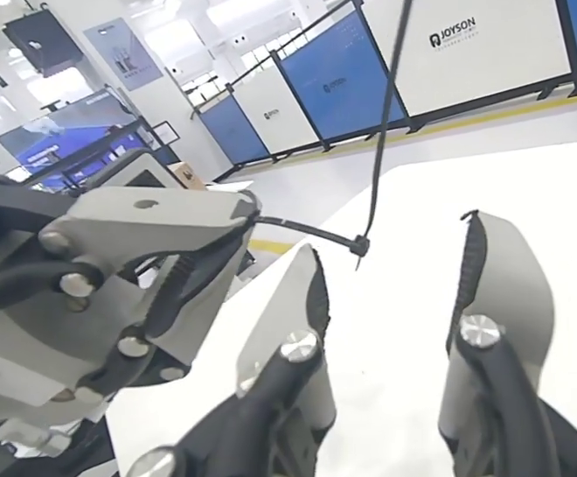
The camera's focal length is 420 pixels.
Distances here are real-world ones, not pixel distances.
If I drew a straight line from pixel 439,108 to pixel 407,445, how long would it be? -> 3.10 m.
If I drew a straight line from pixel 319,158 to pixel 80,10, how long would it be? -> 3.01 m.
If I drew a straight line from pixel 80,447 to pixel 302,45, how long would it be? -> 3.24 m.
Pixel 407,445 closer than pixel 302,45? -> Yes.
Is pixel 200,375 farther from the camera than pixel 80,10? -> No.
